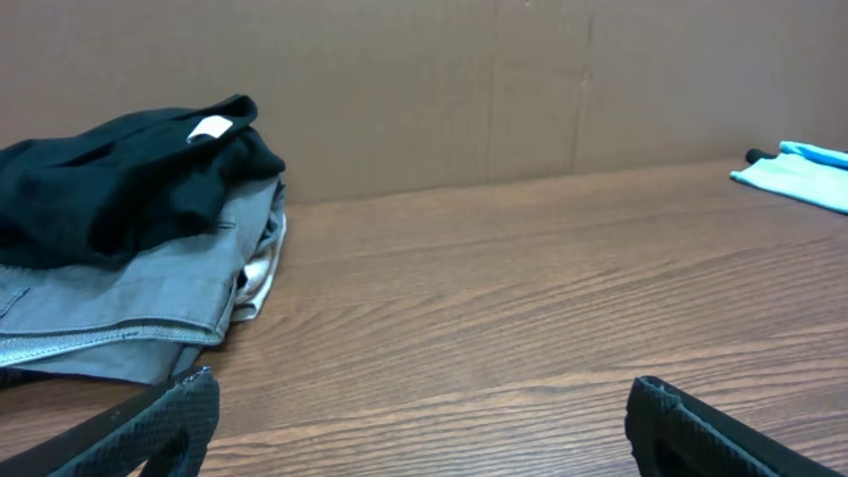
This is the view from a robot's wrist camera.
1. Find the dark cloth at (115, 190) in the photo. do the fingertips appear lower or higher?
Lower.
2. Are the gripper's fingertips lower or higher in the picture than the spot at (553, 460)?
Higher.
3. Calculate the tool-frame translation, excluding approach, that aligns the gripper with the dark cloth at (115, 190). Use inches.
Left 8.7 inches and down 1.2 inches.
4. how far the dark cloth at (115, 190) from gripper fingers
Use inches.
12.3 inches.
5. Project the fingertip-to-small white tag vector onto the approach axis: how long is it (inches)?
11.6 inches.
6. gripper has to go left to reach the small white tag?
Yes.
